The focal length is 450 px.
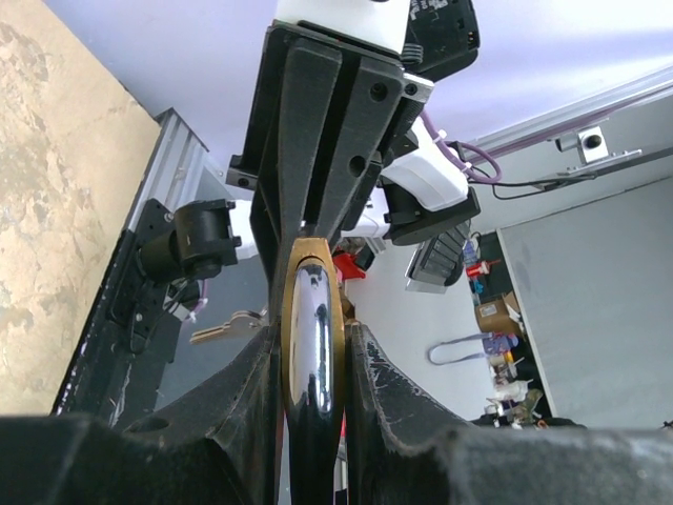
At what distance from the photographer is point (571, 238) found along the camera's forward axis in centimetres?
304.3

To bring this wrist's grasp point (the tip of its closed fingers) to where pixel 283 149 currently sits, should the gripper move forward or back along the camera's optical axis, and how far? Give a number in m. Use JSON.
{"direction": "forward", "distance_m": 0.050}

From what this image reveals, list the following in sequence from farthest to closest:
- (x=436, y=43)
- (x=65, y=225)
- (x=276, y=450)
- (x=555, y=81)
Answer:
(x=555, y=81) → (x=65, y=225) → (x=436, y=43) → (x=276, y=450)

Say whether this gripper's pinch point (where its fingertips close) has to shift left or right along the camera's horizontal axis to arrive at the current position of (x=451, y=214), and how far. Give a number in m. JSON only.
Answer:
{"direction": "right", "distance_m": 0.143}

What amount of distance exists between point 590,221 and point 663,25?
272.2 cm

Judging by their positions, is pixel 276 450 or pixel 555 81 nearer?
pixel 276 450

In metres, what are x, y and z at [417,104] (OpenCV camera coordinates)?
(0.040, -0.072, 0.220)

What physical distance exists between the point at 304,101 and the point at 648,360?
115.21 inches

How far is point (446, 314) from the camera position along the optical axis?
295.3cm

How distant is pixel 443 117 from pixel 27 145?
0.607 meters

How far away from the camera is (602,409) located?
2.399m

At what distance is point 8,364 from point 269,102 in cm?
38.3

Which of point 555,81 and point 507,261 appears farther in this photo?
point 507,261

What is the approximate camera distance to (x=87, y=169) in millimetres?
573

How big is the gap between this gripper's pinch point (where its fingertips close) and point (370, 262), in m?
3.140

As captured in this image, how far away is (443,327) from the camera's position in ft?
9.543

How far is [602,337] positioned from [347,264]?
5.524 ft

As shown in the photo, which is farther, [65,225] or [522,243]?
[522,243]

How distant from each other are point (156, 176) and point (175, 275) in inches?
7.34

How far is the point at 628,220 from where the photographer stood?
2.958m

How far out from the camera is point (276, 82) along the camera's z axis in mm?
203

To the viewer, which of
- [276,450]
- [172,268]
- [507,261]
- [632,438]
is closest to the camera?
[632,438]

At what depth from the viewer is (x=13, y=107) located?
0.502m

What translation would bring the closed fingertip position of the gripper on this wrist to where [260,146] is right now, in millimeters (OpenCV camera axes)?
(-34, -81, 85)

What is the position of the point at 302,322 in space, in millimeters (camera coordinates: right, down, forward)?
(-8, 17, 108)

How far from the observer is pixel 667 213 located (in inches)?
113.78

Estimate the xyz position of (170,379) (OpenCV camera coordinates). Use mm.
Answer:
(-214, 163, 583)
